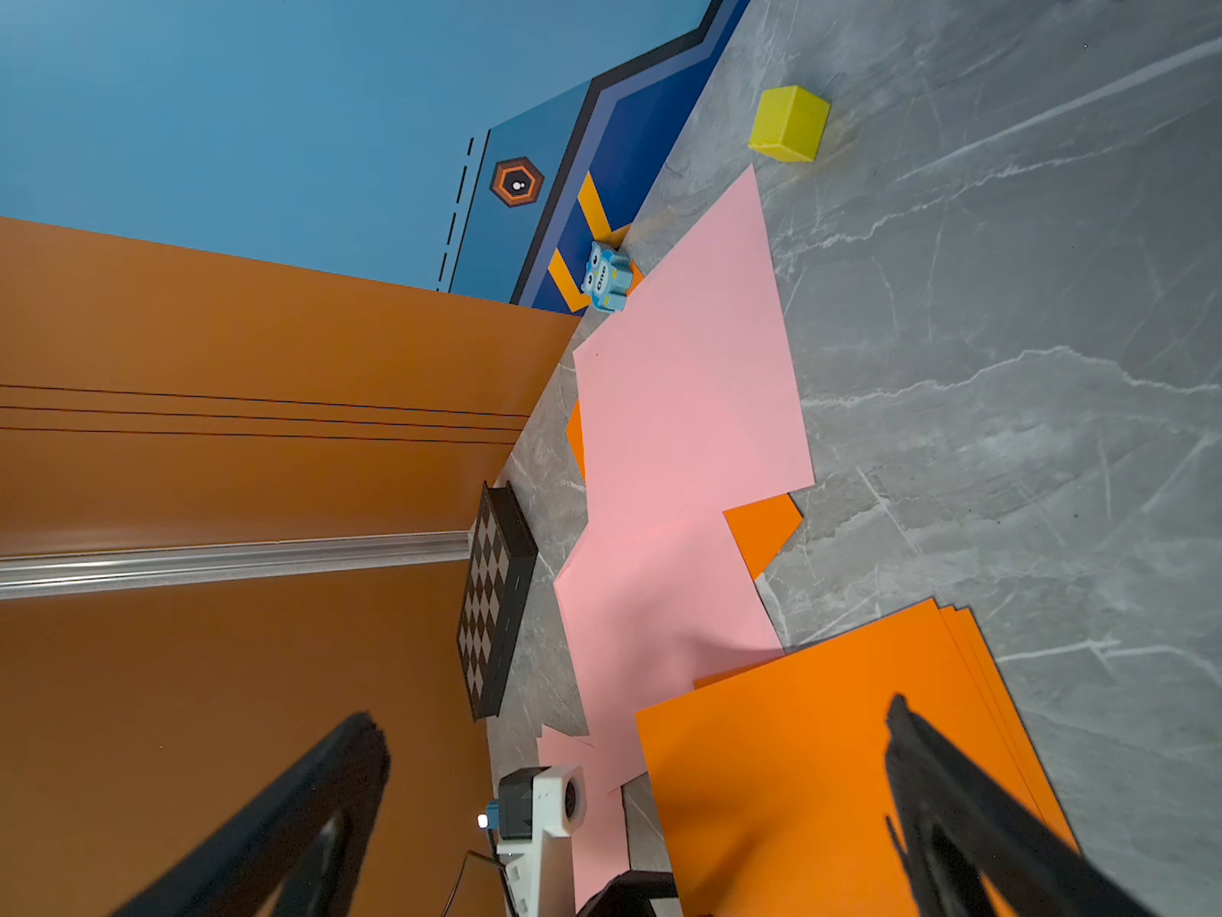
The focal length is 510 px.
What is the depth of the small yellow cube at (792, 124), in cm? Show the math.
Real size ≈ 3.9 cm
Edge pixels: (757, 114), (822, 133)
Apparent size = √((822 - 757)² + (133 - 114)²) = 68 px
Distance from the camera = focal length × real size / apparent size = 510 × 3.9 / 68 = 29.2 cm
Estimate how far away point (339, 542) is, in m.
0.929
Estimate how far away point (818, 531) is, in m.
0.299
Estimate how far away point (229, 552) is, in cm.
84.7
